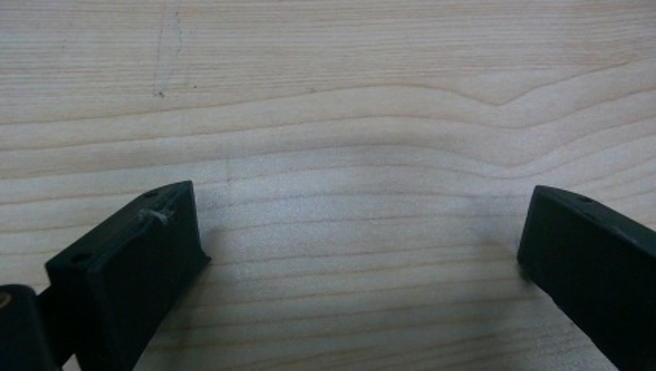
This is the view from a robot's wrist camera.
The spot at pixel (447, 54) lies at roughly 132mm from the camera.
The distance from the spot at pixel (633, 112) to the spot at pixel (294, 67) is 125mm.
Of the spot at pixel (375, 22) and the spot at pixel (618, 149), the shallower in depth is the spot at pixel (618, 149).
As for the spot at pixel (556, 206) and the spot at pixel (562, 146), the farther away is the spot at pixel (562, 146).
